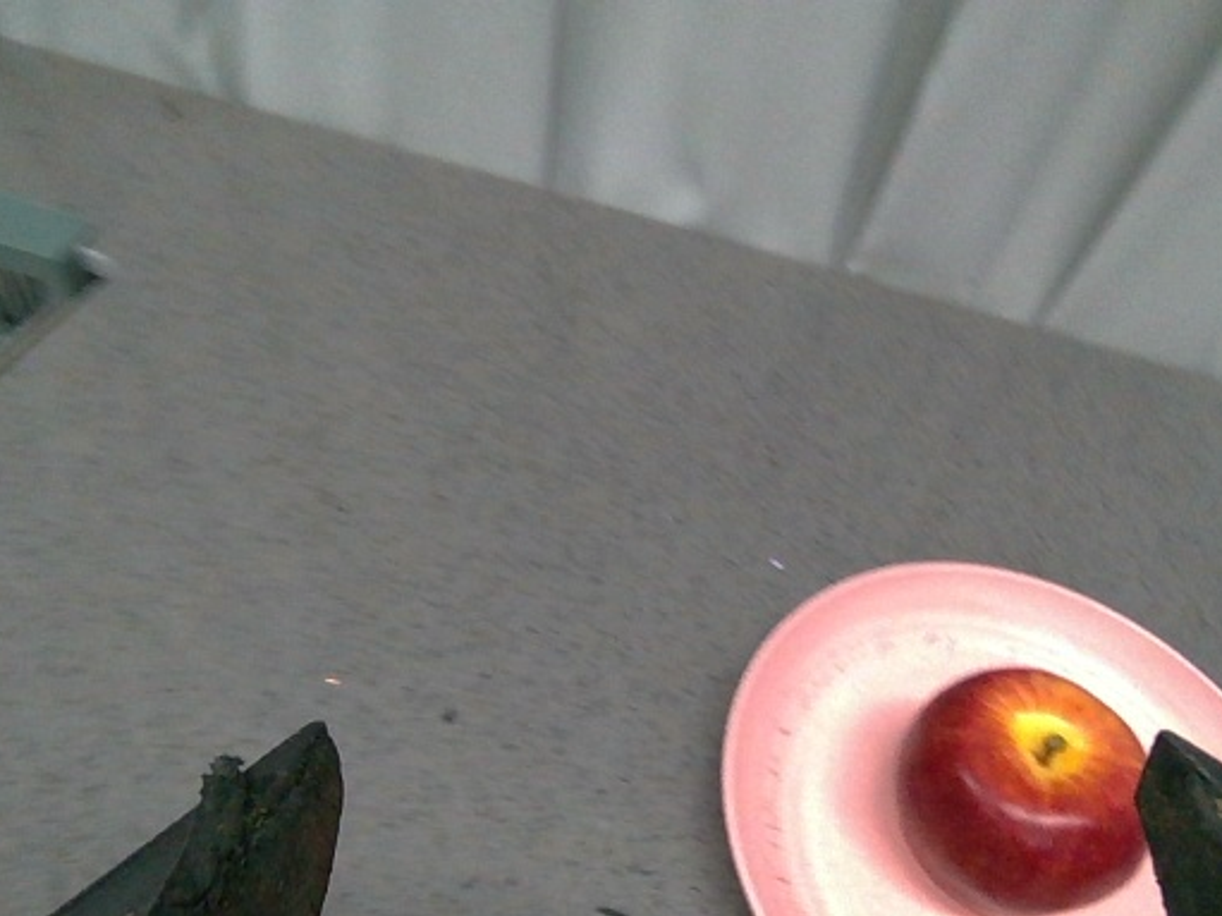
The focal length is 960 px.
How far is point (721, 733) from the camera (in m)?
0.370
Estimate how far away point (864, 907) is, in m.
0.329
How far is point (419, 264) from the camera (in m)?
0.549
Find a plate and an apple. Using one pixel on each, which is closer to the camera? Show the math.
Plate: at (835, 907), depth ~ 32.7 cm
Apple: at (1024, 788), depth ~ 28.8 cm
Depths: 28.8 < 32.7
Closer: apple
